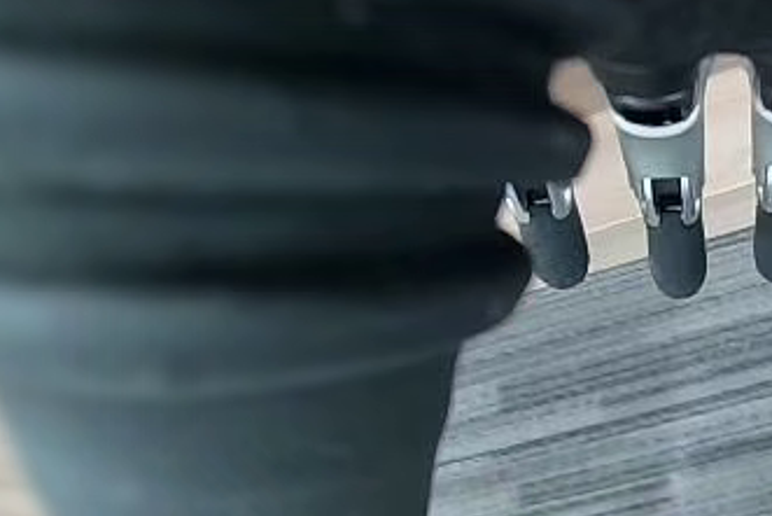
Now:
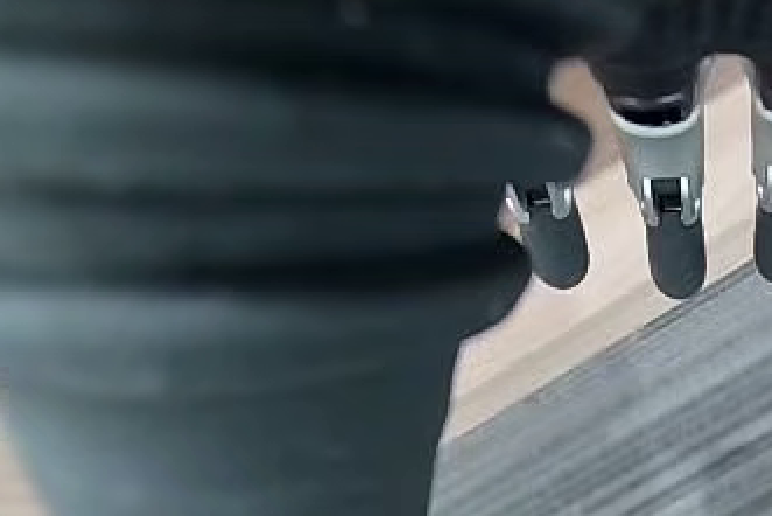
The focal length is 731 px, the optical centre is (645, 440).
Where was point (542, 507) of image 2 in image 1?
[561, 396]
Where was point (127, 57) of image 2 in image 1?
on the gripper
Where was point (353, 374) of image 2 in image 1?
on the gripper
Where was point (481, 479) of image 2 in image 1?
[509, 355]
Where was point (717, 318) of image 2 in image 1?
out of view
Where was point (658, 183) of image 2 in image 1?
on the gripper
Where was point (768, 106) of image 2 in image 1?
on the gripper
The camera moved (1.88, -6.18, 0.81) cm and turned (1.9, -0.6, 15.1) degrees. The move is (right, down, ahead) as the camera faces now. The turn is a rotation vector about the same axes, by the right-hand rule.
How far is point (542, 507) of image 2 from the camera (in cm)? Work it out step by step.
Match in image 1: (561, 396)
Lens distortion: small
Corrected for the turn = (561, 396) rotated by (-1.9, 0.6, -15.1) degrees = (563, 442)
Disparity in y = 442 - 507 = -65 px
Pixels from centre = 442 - 440 = 2 px
Depth = (focal length · move down - pixels from centre · move ahead) / disparity = (731 · (-6.18) - 2 · 0.81) / (-65) = (-4517.58 - 1.62) / (-65) = -4519.2 / (-65) = 69.5 cm
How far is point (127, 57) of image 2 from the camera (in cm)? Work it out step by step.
Match in image 1: it moves with the camera, so can't triangulate
Estimated depth ≈ 4.0 cm
